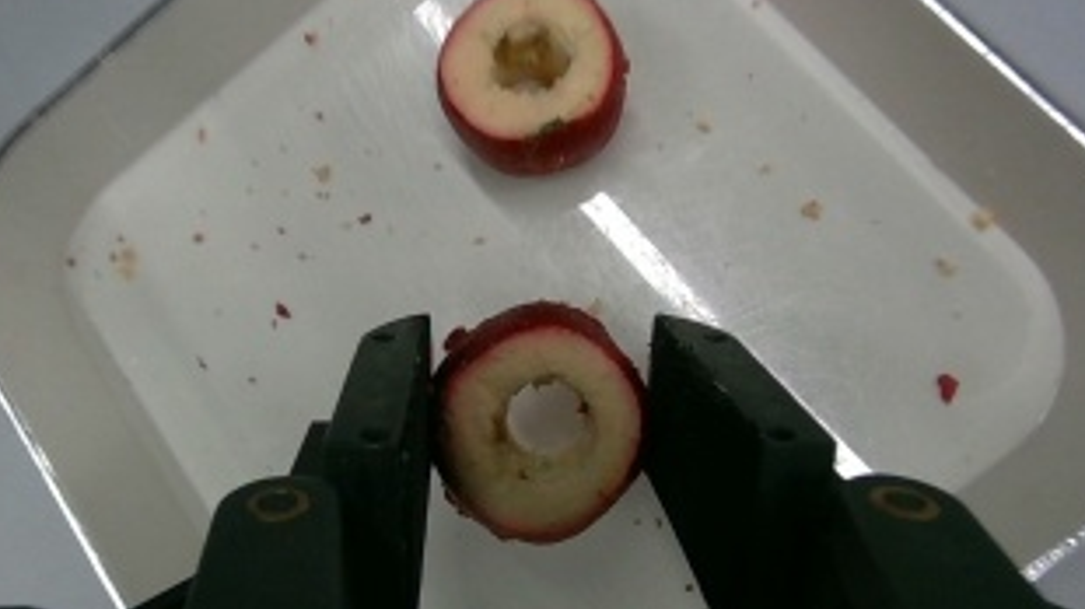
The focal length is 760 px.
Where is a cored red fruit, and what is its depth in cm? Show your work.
Position in the image: (533, 484)
Edge pixels: (439, 421), (642, 421)
Size in pixels = 642 - 439 = 203 px
Actual size ≈ 2.3 cm
Distance from the camera = focal length × actual size / size in pixels = 760 × 2.3 / 203 = 8.6 cm
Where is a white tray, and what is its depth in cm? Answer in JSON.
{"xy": [845, 197], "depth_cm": 11.9}
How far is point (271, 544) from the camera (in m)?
0.060
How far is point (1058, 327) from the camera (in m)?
0.110
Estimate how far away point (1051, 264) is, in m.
0.109
